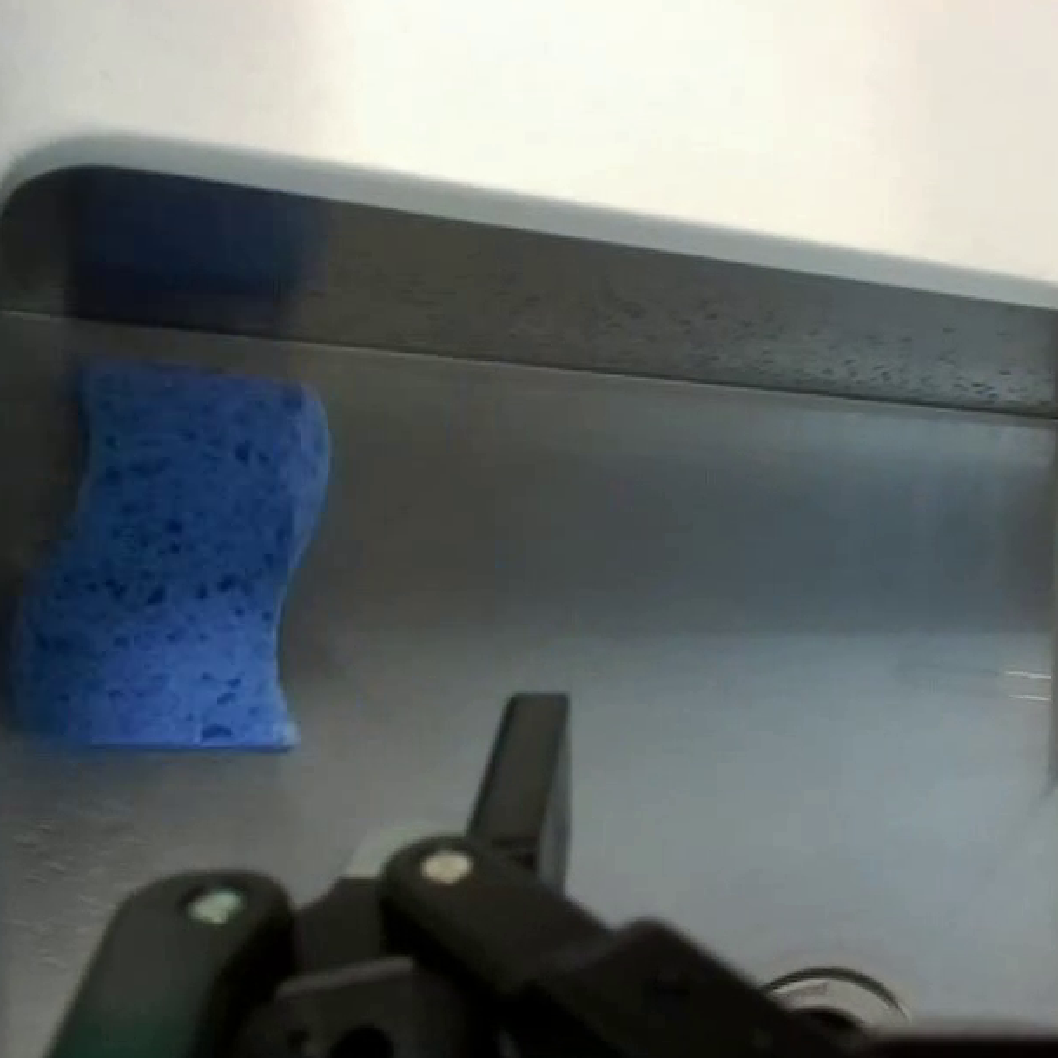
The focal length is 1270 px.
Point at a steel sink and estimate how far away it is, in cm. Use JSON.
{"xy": [662, 508], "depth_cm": 47.2}
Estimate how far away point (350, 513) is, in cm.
41.9
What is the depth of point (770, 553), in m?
0.49
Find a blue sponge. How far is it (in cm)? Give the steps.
Location: (174, 567)
Endpoints: (143, 748), (192, 367)
Size in the image = √((192 − 143)² + (748 − 367)²) = 384 px
Physical size ≈ 11.3 cm
Depth = focal length × physical size / size in the image = 1270 × 11.3 / 384 = 37.4 cm
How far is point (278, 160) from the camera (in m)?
0.24
